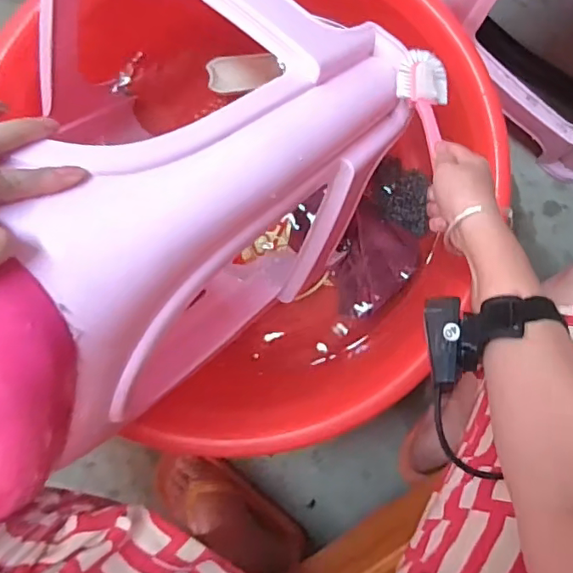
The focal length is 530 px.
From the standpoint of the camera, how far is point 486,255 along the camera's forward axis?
407 mm

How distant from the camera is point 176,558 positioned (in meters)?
0.544

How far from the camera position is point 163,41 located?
0.770 m

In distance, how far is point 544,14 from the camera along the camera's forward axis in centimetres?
74.2

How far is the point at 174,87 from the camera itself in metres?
0.828

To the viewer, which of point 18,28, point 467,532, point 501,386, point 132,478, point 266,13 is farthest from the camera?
point 132,478

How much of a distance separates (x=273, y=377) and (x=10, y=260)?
53.8 centimetres

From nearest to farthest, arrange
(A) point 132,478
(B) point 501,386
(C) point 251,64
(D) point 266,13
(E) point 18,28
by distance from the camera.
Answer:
(B) point 501,386 → (D) point 266,13 → (E) point 18,28 → (C) point 251,64 → (A) point 132,478

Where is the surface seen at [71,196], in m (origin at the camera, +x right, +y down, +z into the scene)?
(-0.123, -0.061, 0.361)

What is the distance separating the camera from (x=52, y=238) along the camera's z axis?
350mm

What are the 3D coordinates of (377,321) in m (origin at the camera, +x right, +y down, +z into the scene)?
(0.140, 0.045, 0.785)

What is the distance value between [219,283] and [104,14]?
14.75 inches

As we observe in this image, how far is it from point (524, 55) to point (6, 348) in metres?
0.714

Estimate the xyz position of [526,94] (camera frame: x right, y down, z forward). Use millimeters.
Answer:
(330, -265, 642)

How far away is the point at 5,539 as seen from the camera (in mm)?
513

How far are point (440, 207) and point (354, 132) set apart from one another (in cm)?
12.9

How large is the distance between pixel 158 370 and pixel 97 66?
0.405 meters

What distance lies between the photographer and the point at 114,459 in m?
0.950

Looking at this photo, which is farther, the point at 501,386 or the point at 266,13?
the point at 266,13

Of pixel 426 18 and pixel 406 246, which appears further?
pixel 406 246

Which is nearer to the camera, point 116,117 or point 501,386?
point 501,386

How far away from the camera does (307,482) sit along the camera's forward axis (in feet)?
2.975

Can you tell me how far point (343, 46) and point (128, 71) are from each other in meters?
0.363
